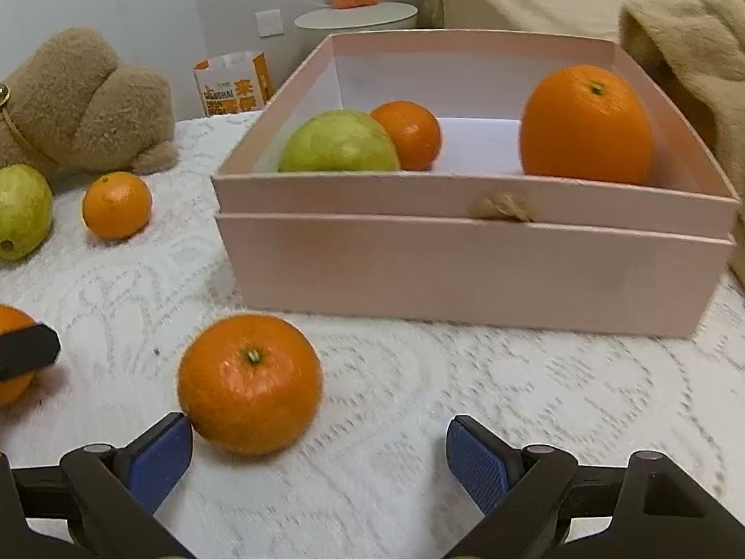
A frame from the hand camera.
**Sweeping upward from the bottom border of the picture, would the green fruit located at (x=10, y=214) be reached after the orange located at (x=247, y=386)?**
yes

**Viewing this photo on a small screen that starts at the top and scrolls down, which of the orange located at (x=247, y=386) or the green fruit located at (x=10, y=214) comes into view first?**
the green fruit

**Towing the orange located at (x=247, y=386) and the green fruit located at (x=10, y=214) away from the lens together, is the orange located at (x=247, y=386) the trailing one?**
yes

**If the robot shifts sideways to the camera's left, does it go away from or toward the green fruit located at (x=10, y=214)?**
toward

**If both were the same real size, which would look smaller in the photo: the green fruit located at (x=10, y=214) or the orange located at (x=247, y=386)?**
the green fruit

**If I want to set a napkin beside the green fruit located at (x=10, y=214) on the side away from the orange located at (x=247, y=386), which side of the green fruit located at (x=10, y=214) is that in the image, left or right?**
left

